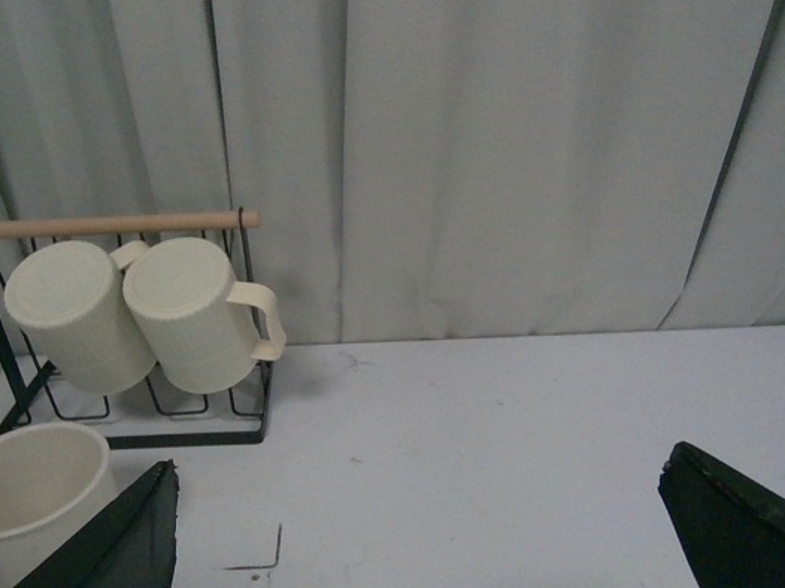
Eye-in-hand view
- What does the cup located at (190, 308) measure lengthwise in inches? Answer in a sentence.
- The true length of the cup located at (190, 308), not its pixel size, is 4.6 inches.
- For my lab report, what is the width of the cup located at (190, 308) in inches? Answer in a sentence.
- The width across the cup located at (190, 308) works out to 3.2 inches.
